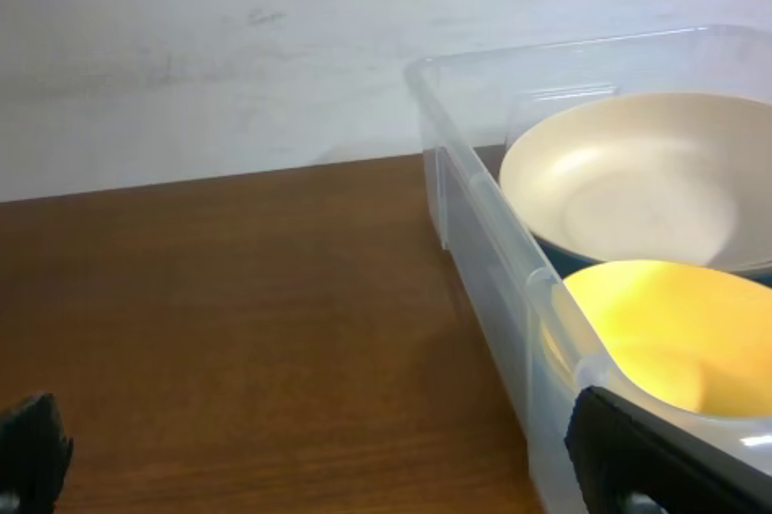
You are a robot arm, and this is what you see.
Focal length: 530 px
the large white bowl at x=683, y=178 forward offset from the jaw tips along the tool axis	31.3 cm.
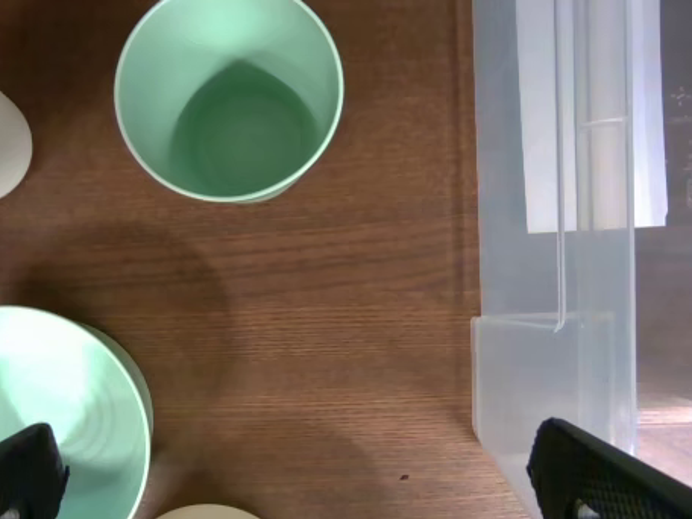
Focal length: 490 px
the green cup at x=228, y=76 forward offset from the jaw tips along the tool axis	17.6 cm.
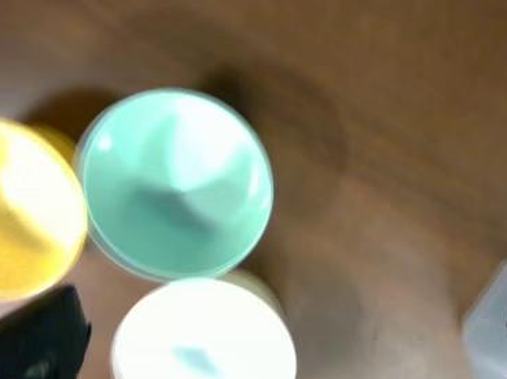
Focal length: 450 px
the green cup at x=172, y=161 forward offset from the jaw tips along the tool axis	20.7 cm.
